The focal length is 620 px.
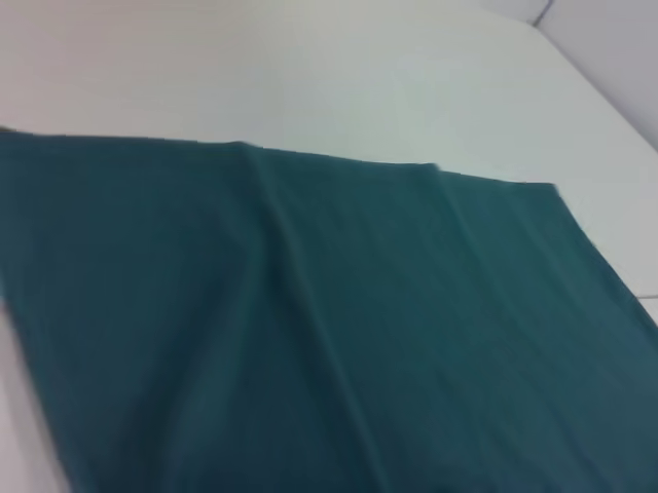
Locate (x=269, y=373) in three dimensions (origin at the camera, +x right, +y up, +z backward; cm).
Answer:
(-2.8, -6.7, -33.9)

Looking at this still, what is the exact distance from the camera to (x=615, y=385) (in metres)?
0.461

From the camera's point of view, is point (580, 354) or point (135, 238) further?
point (580, 354)

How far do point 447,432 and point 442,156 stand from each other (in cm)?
31.7

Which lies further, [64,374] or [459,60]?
[459,60]

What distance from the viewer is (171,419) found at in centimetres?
29.4

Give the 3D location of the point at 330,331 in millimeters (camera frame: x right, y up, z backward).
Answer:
(5, -49, -381)

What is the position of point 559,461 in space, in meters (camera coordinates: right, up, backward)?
(0.145, -0.129, -0.387)

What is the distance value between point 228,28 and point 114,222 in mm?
305

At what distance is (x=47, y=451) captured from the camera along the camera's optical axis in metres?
0.264

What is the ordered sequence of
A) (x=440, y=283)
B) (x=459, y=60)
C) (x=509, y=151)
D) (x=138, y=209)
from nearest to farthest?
(x=138, y=209) < (x=440, y=283) < (x=509, y=151) < (x=459, y=60)

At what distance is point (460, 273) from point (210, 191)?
0.650ft

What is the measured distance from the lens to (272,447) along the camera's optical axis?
309 millimetres

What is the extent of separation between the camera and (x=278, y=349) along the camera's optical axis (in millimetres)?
353

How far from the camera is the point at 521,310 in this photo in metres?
0.480

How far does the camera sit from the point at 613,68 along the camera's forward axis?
3.215ft

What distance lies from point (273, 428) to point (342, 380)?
0.057 m

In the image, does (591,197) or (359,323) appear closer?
(359,323)

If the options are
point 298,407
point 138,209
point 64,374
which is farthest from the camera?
point 138,209

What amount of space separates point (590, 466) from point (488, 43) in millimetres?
685

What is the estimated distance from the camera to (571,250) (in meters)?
0.581

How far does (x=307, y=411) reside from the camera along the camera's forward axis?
1.091ft

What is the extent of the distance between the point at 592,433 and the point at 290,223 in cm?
24.4
